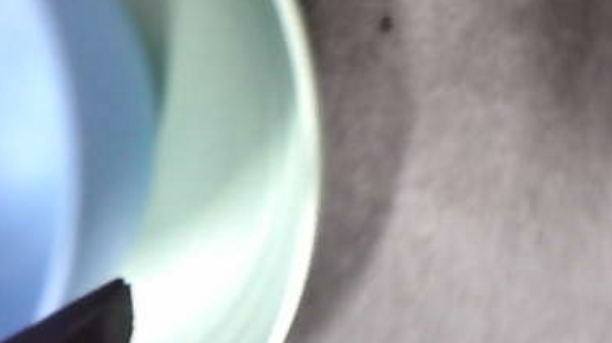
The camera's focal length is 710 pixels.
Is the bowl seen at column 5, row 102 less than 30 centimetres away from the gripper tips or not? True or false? True
